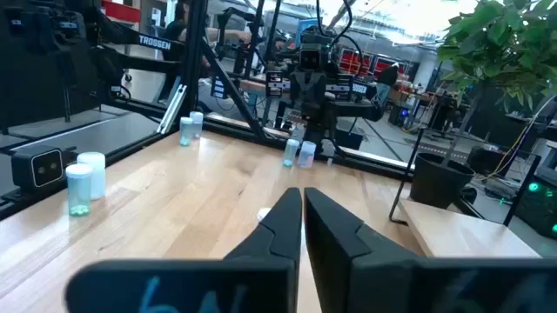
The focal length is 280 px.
If you want to line up with the white cap at (78, 170), is it a left or a right move?
Left.
Moving forward 10 cm along where it's aimed, does the hand stay short of the white cap at (78, 170)? Answer yes or no.
Yes.
